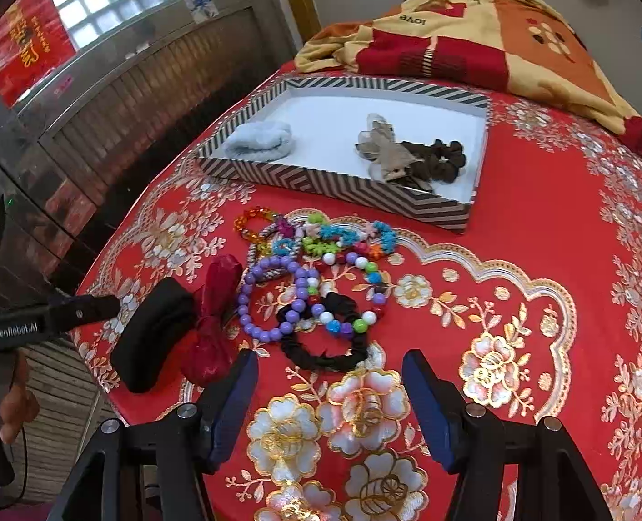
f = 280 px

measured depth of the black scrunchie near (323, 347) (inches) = 7.6
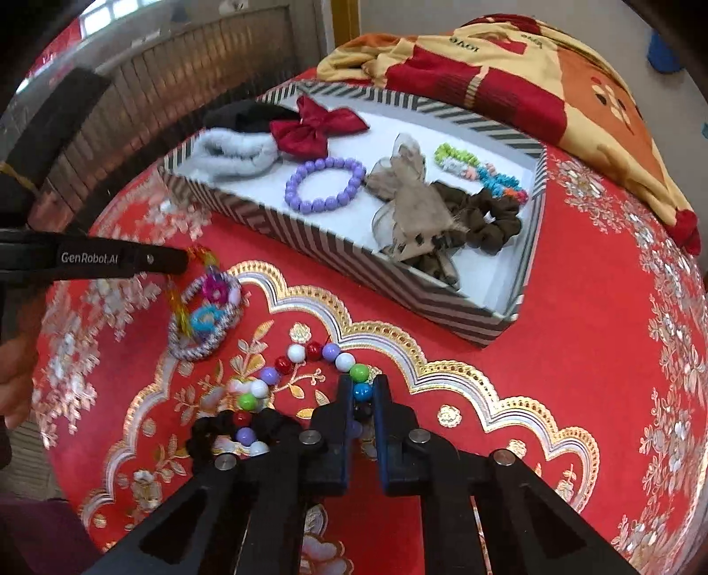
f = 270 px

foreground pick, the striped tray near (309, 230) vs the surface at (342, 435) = surface at (342, 435)
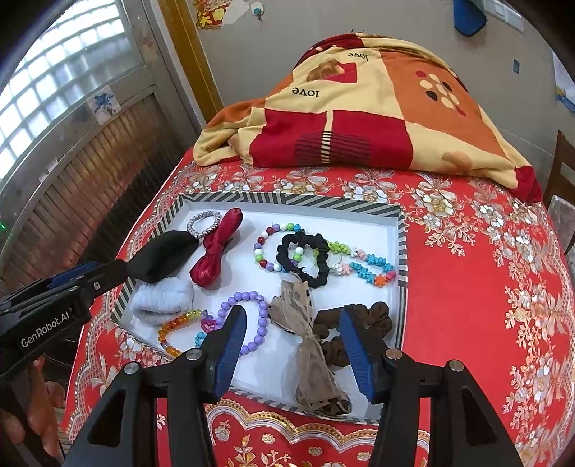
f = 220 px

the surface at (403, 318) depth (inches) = 6.6
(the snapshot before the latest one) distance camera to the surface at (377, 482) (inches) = 4.4
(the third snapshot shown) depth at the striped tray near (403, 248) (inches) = 8.2
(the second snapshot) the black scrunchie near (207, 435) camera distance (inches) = 4.8
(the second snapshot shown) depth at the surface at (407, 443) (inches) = 3.0
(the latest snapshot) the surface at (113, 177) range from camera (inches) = 15.3
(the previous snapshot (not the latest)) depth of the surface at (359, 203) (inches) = 7.5
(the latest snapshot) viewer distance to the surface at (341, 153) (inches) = 12.3
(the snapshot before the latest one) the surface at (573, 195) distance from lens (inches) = 8.1
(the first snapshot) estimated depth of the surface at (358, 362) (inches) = 7.1
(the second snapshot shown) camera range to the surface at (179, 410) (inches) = 5.1
